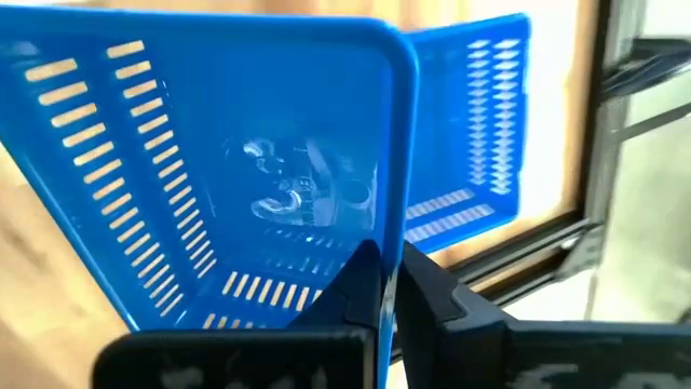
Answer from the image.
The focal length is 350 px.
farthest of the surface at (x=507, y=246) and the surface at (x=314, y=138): The surface at (x=507, y=246)
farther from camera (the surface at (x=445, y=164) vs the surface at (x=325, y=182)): The surface at (x=445, y=164)
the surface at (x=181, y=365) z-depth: 3.5 cm
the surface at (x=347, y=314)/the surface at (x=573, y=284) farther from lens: The surface at (x=573, y=284)
